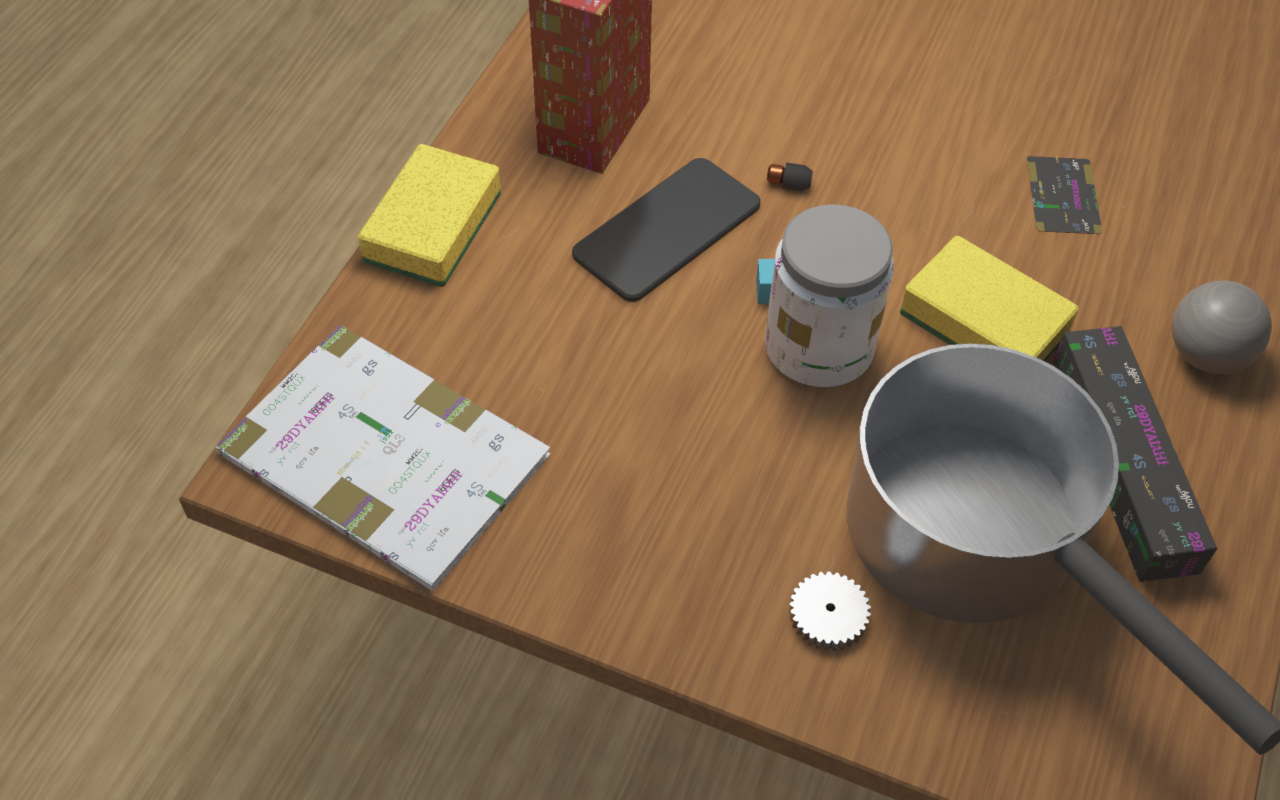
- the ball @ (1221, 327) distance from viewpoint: 4 feet
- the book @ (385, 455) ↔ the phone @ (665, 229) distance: 1 foot
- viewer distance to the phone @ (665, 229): 4 feet
